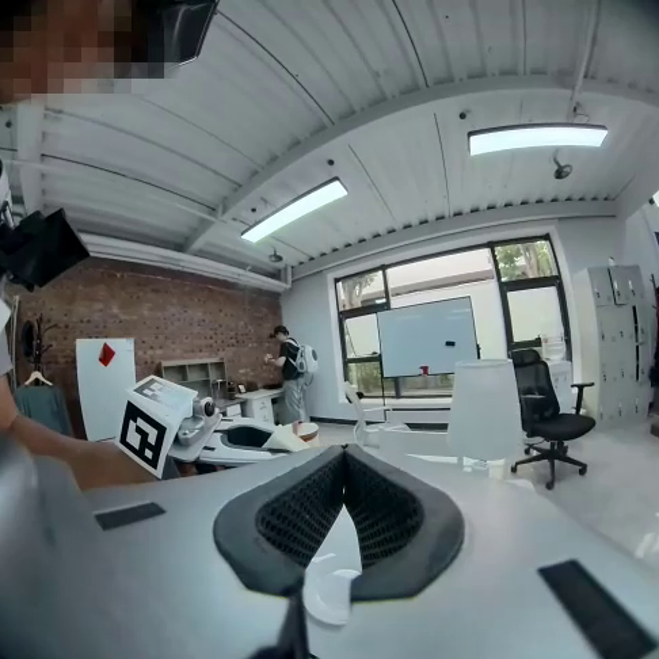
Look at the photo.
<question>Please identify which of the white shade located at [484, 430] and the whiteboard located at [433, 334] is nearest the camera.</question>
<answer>white shade</answer>
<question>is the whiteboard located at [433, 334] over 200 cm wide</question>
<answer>No</answer>
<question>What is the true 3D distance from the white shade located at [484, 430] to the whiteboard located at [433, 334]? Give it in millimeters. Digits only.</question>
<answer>2238</answer>
